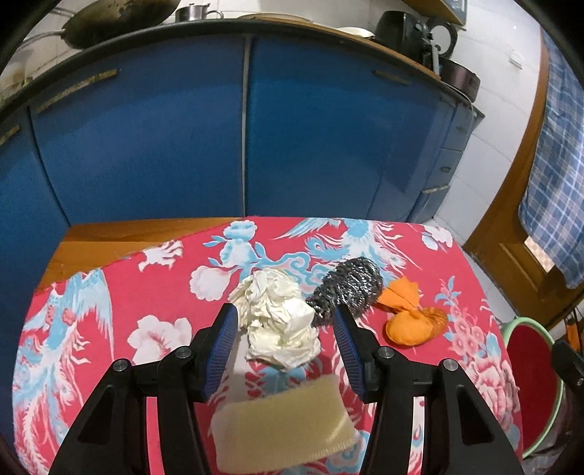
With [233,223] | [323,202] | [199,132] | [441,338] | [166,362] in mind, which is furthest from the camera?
[323,202]

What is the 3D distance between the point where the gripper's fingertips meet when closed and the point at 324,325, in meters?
0.056

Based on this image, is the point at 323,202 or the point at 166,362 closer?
the point at 166,362

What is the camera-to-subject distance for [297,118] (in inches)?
15.58

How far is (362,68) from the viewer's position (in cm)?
35.4

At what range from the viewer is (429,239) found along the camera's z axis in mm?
256

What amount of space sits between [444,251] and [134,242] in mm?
377

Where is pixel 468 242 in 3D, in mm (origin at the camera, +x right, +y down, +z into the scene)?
(1115, -45, 1055)

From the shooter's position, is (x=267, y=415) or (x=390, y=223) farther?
(x=390, y=223)

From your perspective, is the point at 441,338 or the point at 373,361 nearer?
the point at 373,361

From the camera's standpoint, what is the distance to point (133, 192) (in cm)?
32.7

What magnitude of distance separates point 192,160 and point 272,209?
0.797ft

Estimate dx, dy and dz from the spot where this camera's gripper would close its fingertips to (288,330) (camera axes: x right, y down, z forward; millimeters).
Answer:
(1, 11, -8)

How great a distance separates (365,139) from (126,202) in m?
0.573

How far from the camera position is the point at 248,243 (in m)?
0.222

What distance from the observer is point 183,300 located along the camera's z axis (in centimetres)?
17.3

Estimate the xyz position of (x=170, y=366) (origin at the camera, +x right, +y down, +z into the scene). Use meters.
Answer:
(-0.042, 0.042, 0.066)

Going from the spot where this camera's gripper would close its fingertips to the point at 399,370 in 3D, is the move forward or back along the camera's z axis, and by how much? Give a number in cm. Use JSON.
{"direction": "back", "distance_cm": 6.7}

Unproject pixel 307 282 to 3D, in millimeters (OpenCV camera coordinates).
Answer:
(18, 30, 198)

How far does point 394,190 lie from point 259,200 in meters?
0.565

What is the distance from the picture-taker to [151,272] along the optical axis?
187mm

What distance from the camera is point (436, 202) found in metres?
1.108

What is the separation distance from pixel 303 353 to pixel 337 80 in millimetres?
481

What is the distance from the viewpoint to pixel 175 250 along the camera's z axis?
0.686ft

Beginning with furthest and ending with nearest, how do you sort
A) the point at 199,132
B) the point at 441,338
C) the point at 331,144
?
the point at 331,144 → the point at 199,132 → the point at 441,338

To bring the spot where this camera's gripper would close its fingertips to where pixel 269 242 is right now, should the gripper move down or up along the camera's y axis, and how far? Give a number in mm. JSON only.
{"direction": "up", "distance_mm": 42}

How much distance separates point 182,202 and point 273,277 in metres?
0.351
